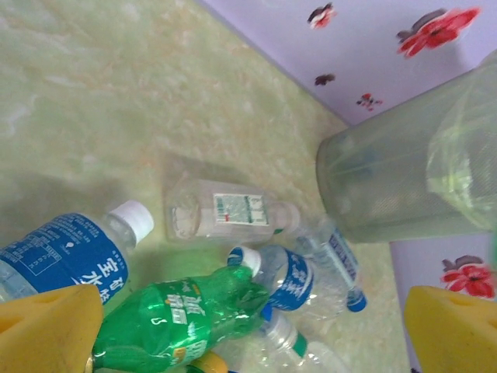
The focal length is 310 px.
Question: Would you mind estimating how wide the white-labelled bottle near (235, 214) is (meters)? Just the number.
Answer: 0.054

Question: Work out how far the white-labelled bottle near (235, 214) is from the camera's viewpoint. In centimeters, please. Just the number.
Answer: 27.4

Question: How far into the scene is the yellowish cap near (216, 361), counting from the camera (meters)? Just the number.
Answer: 0.241

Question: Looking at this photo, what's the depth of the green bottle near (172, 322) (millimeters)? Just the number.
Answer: 208

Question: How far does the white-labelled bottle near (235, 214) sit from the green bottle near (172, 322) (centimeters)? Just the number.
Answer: 10.3

